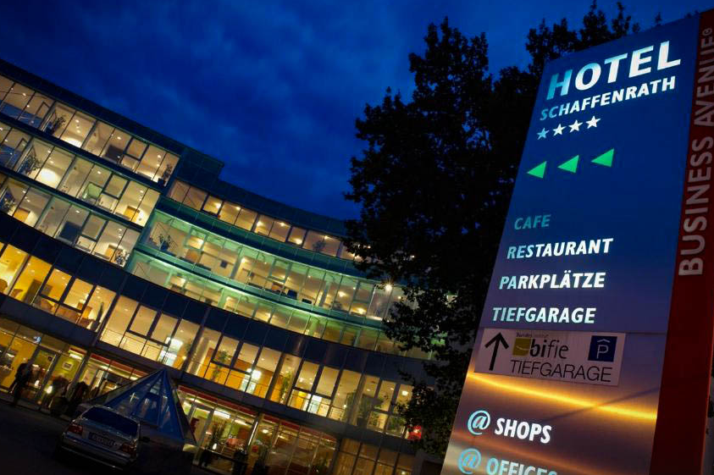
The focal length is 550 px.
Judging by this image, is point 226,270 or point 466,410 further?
point 226,270

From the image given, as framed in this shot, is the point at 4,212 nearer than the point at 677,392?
No

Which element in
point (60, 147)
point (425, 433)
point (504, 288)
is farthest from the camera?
point (60, 147)

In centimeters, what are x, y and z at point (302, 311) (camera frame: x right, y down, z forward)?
(-374, 509, 3816)

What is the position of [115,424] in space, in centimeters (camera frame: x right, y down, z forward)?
(-529, 410, 1222)

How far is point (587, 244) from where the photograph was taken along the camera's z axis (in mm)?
6040

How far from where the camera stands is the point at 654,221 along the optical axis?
5.55m

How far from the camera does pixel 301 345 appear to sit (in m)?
32.7

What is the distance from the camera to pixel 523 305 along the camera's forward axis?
6270mm

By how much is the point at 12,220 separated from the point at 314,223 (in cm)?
1853

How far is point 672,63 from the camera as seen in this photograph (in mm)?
6395

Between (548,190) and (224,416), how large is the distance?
28799mm

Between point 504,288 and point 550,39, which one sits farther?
point 550,39

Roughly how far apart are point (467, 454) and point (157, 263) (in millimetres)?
33970

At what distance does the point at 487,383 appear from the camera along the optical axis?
6.07 m

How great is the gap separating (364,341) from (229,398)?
948 centimetres

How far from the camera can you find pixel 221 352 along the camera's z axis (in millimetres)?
32458

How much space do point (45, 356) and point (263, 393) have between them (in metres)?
11.7

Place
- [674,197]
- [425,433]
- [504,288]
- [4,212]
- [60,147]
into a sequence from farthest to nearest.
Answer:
[60,147] > [4,212] > [425,433] > [504,288] > [674,197]

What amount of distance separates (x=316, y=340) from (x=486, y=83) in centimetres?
2127

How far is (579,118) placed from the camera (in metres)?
7.07

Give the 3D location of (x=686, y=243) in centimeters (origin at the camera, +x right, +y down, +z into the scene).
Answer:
(314, 6, 517)

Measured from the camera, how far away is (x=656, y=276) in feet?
17.2
